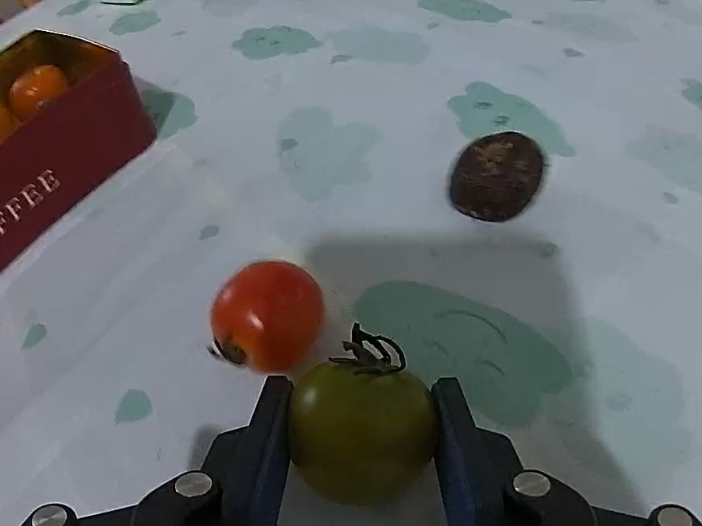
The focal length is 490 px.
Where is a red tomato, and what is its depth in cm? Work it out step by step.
Pixel: (267, 314)
Opposite edges: (248, 368), (287, 262)
Span in the image = sqrt((287 - 248)^2 + (368 - 262)^2) = 113 px
Physical span: about 3.3 cm
Distance from the camera = focal length * physical span / span in the image = 490 * 3.3 / 113 = 14.3 cm
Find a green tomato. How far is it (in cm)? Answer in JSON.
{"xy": [361, 430], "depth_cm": 10.0}
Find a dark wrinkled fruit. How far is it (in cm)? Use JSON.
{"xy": [497, 176], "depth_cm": 16.2}
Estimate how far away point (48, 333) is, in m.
0.163
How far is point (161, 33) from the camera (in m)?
0.332
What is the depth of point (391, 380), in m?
0.106
